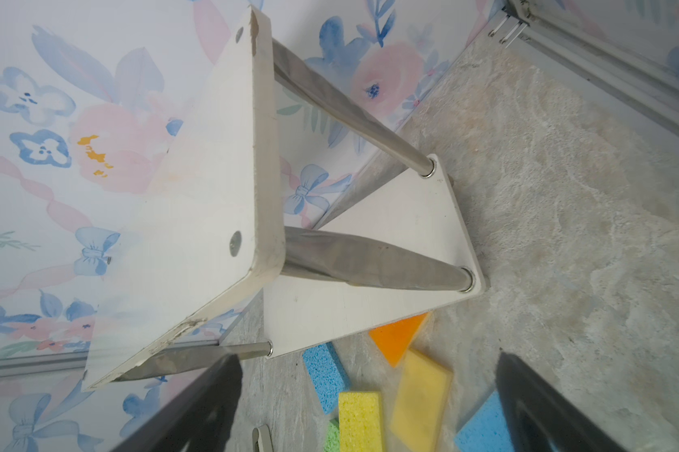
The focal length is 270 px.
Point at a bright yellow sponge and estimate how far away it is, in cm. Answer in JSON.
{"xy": [360, 430], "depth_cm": 44.3}
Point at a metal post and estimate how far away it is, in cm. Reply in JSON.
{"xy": [330, 256], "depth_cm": 17.7}
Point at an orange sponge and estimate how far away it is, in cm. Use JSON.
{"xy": [393, 337], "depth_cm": 44.5}
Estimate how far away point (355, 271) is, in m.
0.19
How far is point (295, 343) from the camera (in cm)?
53.3
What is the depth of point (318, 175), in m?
0.60
